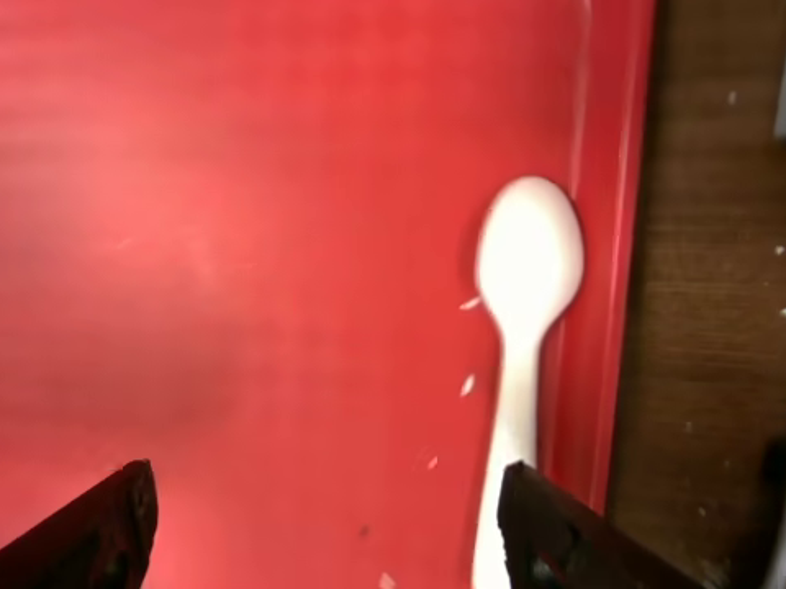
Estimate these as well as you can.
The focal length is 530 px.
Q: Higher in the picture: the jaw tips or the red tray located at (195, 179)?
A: The red tray located at (195, 179)
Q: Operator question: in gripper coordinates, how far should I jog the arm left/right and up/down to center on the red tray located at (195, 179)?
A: Left by 5.2 cm / up by 2.6 cm
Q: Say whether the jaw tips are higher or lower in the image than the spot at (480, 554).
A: Higher
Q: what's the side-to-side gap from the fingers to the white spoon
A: Right by 6.7 cm
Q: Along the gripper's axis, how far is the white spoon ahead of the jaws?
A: Roughly 9.5 cm
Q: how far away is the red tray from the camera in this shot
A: Roughly 20.7 cm
